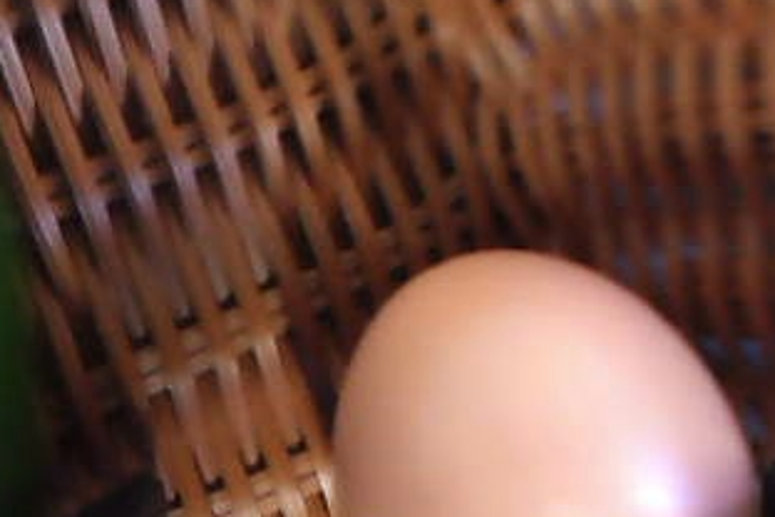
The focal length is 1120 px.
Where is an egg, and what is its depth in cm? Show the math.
Position in the image: (545, 488)
Opposite edges: (339, 507), (756, 507)
Span in the image = 756 - 339 = 417 px
Physical span: about 4.4 cm
Depth = focal length * physical span / span in the image = 1120 * 4.4 / 417 = 11.8 cm
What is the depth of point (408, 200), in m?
0.144
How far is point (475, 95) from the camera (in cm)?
14.3
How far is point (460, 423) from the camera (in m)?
0.112
